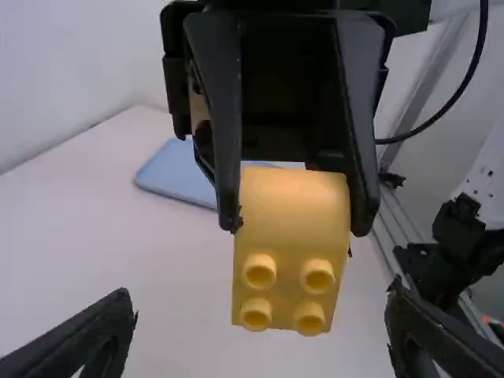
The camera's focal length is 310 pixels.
The gripper is lined up with the yellow block once it moves 0.3 in right and 1.1 in up.
